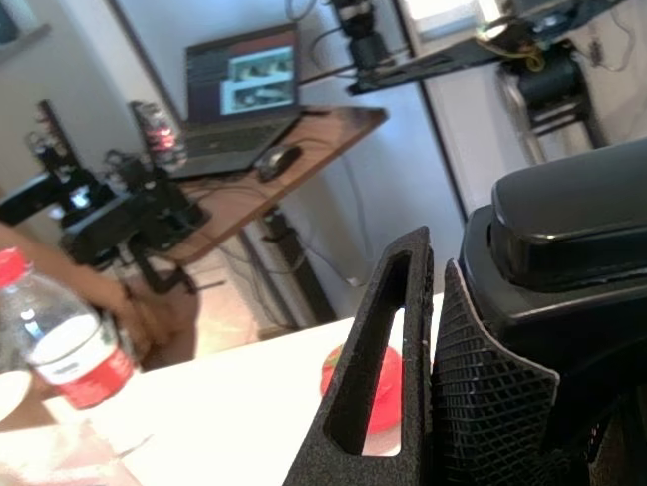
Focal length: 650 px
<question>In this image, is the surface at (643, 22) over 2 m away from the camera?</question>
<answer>no</answer>
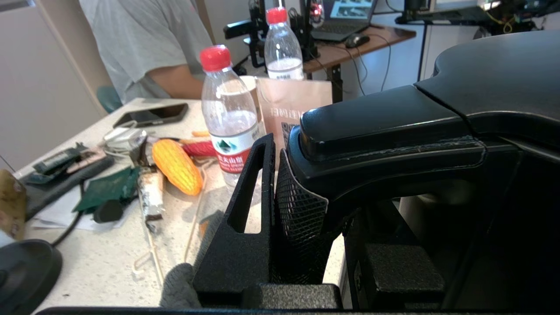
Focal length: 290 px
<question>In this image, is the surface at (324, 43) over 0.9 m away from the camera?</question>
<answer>yes</answer>
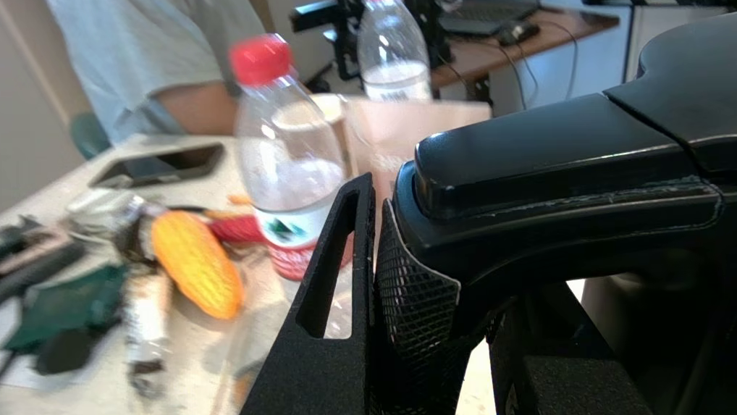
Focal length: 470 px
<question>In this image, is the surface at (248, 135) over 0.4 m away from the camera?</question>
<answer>no</answer>
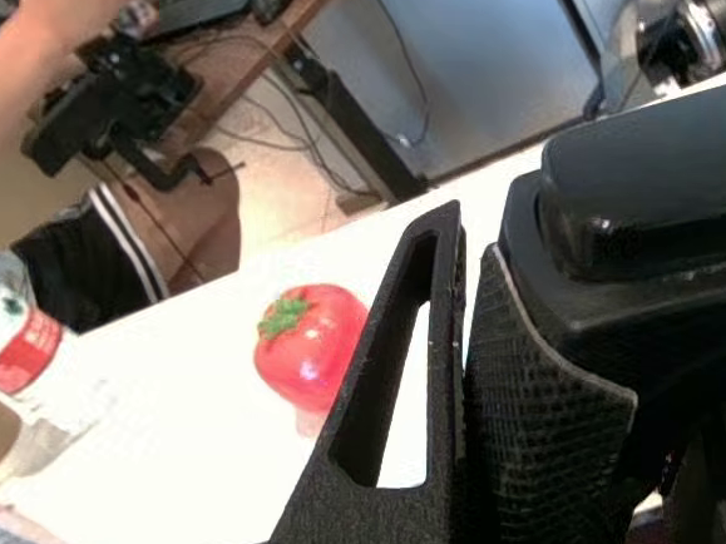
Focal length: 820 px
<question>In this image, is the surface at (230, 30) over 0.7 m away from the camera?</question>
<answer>yes</answer>
